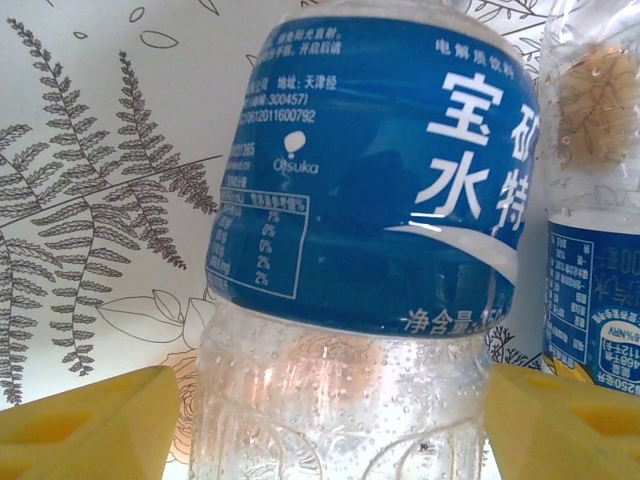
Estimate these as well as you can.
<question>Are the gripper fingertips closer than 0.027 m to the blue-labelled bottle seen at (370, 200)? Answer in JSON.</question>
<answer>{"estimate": false}</answer>
